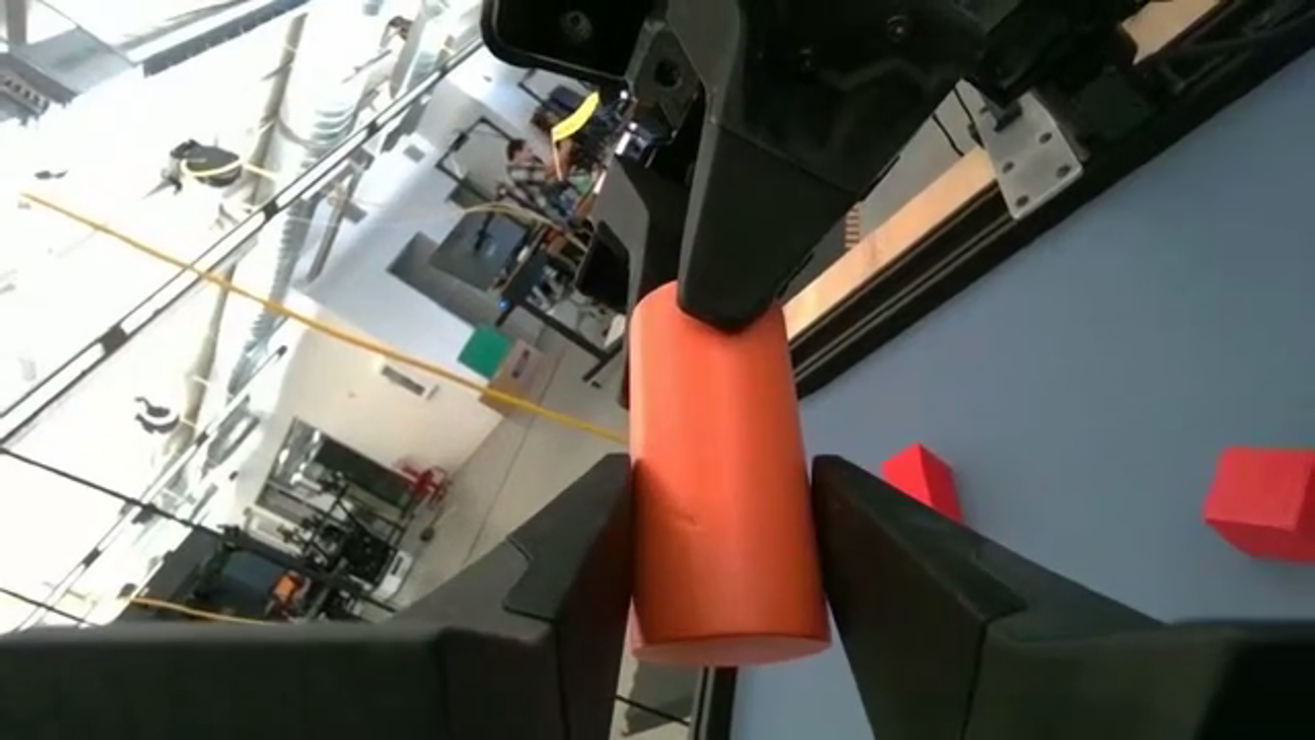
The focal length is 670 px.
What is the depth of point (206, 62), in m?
3.511
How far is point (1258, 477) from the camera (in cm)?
23.5
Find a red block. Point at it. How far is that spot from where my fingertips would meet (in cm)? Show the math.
Where the fingertips would meet: pixel (724, 493), depth ~ 11.0 cm
Red block: pixel (1262, 490), depth ~ 23.2 cm
Ahead = object depth - fingertip depth = 23.2 - 11.0 = 12.2 cm
Right of the fingertips ~ 20.2 cm
Down from the fingertips ~ 2.1 cm
Distance = sqrt(ahead**2 + right**2 + down**2) = sqrt(12.2**2 + 20.2**2 + 2.1**2) = 23.7 cm
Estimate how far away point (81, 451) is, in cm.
342.4
